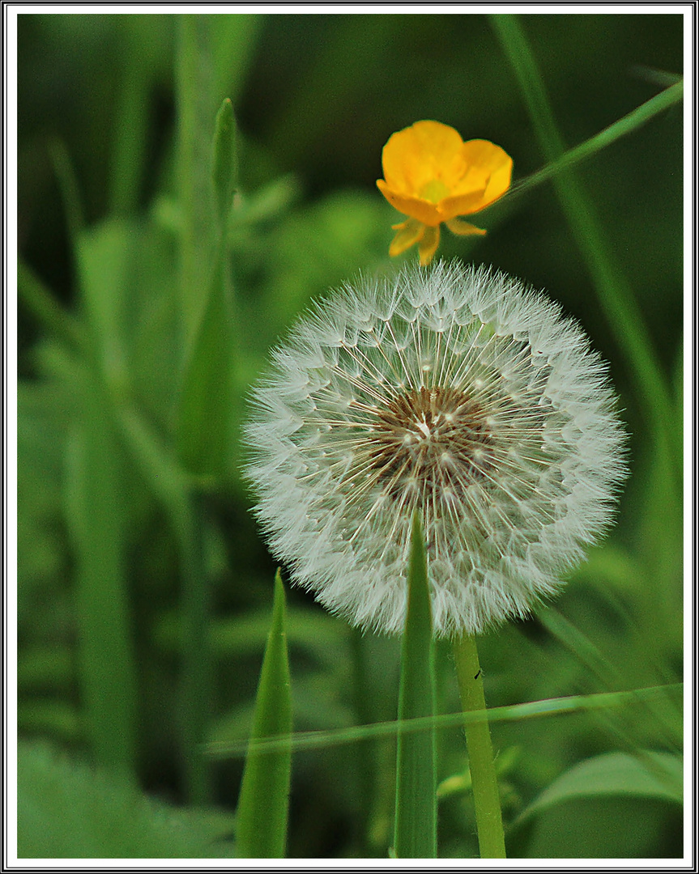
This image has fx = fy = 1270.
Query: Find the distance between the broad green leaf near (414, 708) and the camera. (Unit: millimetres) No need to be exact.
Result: 142
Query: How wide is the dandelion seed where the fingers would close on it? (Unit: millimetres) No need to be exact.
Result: 48
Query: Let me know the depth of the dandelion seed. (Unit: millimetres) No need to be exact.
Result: 164
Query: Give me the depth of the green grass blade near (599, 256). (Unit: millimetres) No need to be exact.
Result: 163
